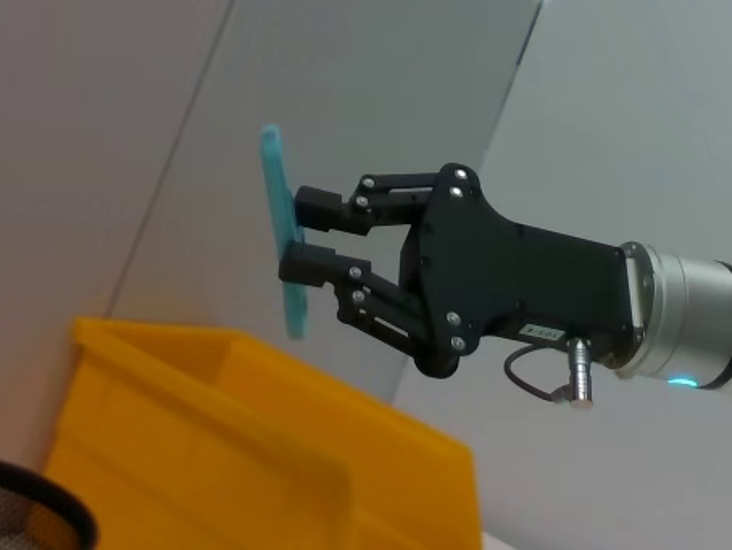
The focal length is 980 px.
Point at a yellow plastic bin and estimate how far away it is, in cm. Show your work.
Location: (203, 441)
Edges: (57, 434), (440, 434)
Apparent size = 440 - 57 = 383 px
Real size ≈ 20.5 cm
Distance = focal length * real size / apparent size = 980 * 20.5 / 383 = 52.5 cm
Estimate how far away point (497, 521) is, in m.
0.861
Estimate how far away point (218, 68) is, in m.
0.563
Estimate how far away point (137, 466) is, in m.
0.494
